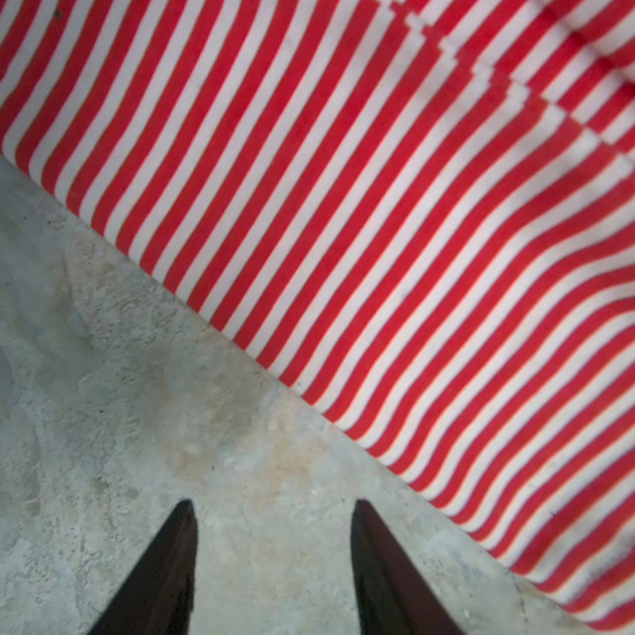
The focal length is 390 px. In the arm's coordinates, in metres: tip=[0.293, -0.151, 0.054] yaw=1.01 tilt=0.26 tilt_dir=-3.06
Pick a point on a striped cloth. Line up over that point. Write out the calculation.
Striped cloth: pixel (470, 165)
Going straight down, the gripper lands at: (291, 408)
Gap right in the picture ≈ 0.050 m
Gap up in the picture ≈ 0.078 m
Picture right, in the arm's axes = (cos(yaw), sin(yaw)) = (cos(1.01), sin(1.01)) = (0.532, 0.847)
Picture up, in the arm's axes = (-sin(yaw), cos(yaw)) = (-0.847, 0.532)
Move = gap right × picture right + gap up × picture up = 0.050 × (0.532, 0.847) + 0.078 × (-0.847, 0.532) = (-0.039, 0.084) m
New position = tip + move = (0.293, -0.151) + (-0.039, 0.084) = (0.254, -0.067) m
Distance to move = √((-0.039)² + 0.084²) = 0.093 m
Lined up already (within 0.02 m)? 0.093 ≥ 0.02, so no
